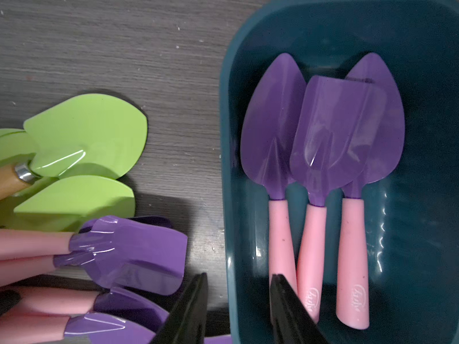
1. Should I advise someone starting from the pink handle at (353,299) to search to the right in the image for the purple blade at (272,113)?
No.
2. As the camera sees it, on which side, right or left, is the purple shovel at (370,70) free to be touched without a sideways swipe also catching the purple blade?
Right.
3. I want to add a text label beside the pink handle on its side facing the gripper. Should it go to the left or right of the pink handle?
Left.
